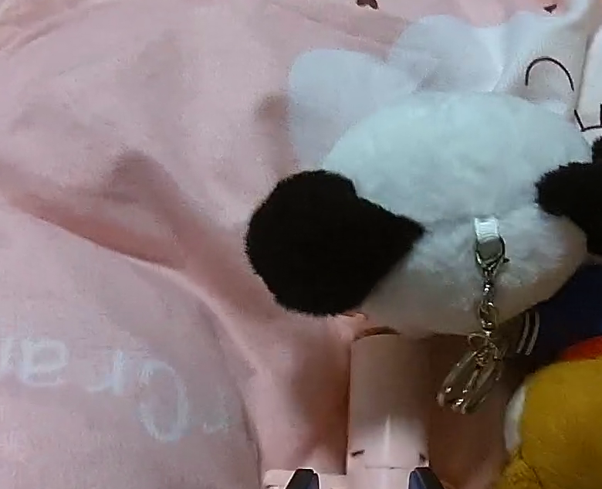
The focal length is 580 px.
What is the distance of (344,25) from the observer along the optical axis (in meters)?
0.253

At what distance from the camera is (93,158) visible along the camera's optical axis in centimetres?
20.2

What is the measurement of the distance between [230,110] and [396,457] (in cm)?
14.2

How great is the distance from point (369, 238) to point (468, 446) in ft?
0.274

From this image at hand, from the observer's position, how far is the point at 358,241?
0.140m

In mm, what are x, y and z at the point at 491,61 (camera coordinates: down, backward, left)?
(-89, -253, -86)

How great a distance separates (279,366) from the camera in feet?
0.690

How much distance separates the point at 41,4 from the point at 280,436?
439mm

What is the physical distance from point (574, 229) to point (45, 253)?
0.160 m

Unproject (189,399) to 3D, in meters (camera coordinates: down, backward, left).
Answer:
(0.045, -0.165, 0.034)

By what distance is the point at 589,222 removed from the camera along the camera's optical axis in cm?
13.5

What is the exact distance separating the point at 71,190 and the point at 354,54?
132 millimetres

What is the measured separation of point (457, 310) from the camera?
142 millimetres

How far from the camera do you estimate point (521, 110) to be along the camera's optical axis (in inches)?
5.88

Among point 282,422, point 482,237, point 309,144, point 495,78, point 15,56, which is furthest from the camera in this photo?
point 15,56

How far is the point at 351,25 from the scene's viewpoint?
25.3 cm

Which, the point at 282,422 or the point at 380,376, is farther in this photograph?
the point at 282,422

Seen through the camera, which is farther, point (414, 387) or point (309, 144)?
point (309, 144)

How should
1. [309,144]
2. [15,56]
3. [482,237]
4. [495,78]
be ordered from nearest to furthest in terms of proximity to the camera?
[482,237] → [309,144] → [495,78] → [15,56]

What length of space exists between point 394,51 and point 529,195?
143 millimetres

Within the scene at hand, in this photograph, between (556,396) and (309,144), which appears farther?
(309,144)

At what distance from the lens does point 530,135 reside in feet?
0.465

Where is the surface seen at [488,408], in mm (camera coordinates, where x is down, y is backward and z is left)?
(53, -176, -61)
